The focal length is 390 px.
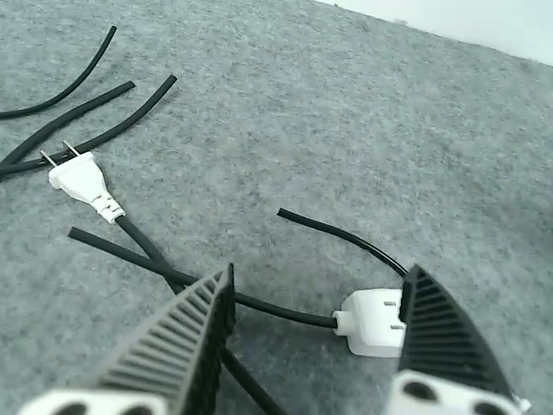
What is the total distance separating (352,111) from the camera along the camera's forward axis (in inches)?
12.14

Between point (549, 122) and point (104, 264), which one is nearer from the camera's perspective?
point (104, 264)

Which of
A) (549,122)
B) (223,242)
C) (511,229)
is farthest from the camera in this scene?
(549,122)

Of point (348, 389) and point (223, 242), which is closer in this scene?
point (348, 389)

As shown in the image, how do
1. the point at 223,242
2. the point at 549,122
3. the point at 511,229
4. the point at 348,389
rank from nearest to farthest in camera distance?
the point at 348,389 < the point at 223,242 < the point at 511,229 < the point at 549,122

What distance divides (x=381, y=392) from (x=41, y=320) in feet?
0.509

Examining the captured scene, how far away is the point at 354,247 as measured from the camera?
23.1cm

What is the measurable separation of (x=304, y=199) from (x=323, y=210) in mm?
14

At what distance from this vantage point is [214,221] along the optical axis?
0.215m

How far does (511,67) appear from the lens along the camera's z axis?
429 mm

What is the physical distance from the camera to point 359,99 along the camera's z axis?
1.051 feet

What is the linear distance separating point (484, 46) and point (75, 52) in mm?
416

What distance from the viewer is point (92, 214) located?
19.6 cm

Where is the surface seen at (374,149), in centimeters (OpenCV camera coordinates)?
(7.4, -4.3, 28.8)

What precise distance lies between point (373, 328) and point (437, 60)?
318 mm

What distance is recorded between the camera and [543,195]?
31.0cm

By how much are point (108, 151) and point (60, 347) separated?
0.109 m

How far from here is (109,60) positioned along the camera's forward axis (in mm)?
268

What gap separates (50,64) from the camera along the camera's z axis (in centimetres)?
25.1

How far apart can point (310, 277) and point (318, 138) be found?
112 millimetres

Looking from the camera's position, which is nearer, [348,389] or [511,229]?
[348,389]

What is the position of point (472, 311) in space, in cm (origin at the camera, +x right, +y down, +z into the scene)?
(11.4, 6.0, 22.6)

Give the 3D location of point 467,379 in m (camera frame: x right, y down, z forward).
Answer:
(0.039, 0.035, 0.080)
